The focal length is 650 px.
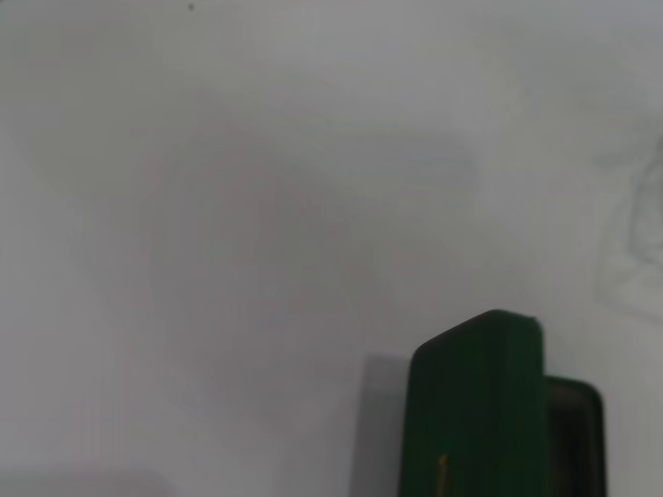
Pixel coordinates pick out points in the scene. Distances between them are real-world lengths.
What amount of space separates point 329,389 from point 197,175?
12.0 cm

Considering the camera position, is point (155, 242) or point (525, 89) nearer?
point (155, 242)

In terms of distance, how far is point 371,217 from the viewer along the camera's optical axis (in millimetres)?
310

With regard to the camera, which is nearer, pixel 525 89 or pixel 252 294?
pixel 252 294

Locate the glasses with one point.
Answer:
(646,220)

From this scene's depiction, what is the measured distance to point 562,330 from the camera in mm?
294

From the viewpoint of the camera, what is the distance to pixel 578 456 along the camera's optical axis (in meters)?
0.268

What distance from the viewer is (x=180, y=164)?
0.314m

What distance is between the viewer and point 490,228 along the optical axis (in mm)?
313

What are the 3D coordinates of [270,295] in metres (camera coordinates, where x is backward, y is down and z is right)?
(-0.289, 0.021, -0.027)

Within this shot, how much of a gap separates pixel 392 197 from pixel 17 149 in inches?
7.04

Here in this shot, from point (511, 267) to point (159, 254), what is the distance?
6.37 inches

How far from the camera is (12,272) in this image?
283mm

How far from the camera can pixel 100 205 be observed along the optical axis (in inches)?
11.85

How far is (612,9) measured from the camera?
0.386m

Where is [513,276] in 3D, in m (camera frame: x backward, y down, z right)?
(-0.303, 0.013, 0.084)

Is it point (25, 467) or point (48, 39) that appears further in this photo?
point (48, 39)

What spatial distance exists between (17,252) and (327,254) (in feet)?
0.446
